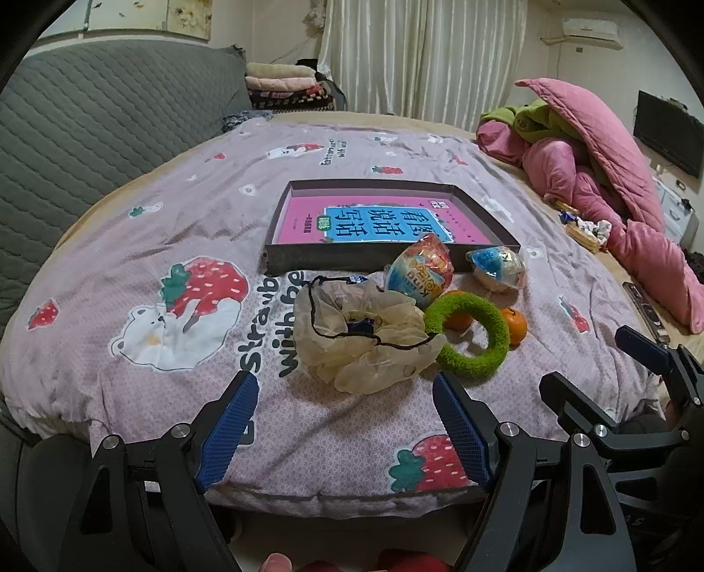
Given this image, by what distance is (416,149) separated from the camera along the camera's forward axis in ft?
2.38

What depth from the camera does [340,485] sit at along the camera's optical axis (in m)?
0.16

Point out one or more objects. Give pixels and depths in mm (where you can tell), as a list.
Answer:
- shallow grey box (482, 214): 372 mm
- green fuzzy ring (473, 334)
- lilac strawberry-print quilt (154, 246): 315 mm
- grey quilted headboard (88, 119)
- beige scrunchie (361, 339): 169 mm

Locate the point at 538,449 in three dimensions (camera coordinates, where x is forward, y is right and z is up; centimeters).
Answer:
(6.1, 6.0, -4.6)

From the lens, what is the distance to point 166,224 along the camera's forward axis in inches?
14.12

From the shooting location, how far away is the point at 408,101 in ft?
7.17

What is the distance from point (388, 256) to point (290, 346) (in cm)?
13.8

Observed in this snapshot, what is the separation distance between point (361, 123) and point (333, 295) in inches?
45.87

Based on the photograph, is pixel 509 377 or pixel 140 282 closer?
pixel 509 377

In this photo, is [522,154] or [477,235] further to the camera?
[522,154]

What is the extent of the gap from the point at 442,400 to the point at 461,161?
2.637ft

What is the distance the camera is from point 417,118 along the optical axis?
91.09 inches

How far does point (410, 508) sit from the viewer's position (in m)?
0.16

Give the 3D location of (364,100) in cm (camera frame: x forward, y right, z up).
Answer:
(224.3, 17.4, 208.1)

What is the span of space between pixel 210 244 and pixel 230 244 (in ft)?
0.10

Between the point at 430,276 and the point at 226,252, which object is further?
the point at 226,252

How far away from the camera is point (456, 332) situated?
23.7cm

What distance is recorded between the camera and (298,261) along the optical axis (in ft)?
0.91
